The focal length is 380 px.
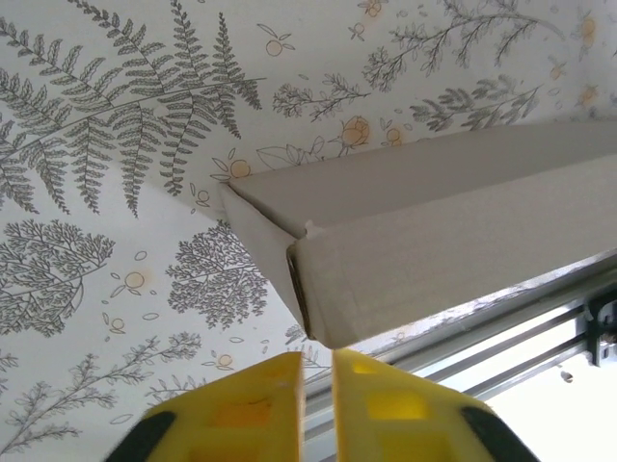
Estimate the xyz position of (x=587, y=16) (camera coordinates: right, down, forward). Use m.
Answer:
(0.199, -0.155, 0.268)

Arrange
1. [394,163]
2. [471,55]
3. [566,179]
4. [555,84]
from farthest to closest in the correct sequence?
[555,84], [471,55], [394,163], [566,179]

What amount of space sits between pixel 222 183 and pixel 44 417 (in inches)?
6.14

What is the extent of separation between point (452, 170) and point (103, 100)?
0.529 ft

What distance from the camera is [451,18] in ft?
0.760

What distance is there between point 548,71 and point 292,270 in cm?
27.7

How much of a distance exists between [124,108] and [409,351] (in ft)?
0.787

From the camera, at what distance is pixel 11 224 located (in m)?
0.175

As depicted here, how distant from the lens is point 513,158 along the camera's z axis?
138mm

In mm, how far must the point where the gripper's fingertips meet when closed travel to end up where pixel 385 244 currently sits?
35

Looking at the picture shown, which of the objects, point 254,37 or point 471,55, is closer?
point 254,37

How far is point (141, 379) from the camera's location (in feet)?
0.693

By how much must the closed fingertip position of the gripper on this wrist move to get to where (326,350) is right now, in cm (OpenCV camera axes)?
(0.8, 4.5, 15.5)

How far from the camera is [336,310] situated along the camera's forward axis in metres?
0.090

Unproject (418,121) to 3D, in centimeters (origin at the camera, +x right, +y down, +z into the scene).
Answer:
(6.8, -7.0, 23.8)

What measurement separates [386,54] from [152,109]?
0.136 metres

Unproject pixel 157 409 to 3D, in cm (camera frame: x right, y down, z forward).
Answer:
(-2.7, 3.1, 6.5)

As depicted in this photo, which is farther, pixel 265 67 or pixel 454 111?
pixel 454 111

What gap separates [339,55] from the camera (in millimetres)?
212

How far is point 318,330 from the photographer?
0.300ft

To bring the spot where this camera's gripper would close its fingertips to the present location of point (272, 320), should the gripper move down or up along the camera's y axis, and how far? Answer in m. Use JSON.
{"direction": "down", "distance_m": 0.020}

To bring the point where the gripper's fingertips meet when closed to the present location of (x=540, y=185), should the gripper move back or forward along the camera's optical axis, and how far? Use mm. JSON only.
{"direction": "forward", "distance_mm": 18}

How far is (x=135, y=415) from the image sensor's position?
6.3 cm

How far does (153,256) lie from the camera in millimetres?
200

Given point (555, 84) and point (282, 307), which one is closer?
point (282, 307)

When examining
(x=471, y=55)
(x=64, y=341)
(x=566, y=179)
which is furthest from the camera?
(x=471, y=55)

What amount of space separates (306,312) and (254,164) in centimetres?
13.2
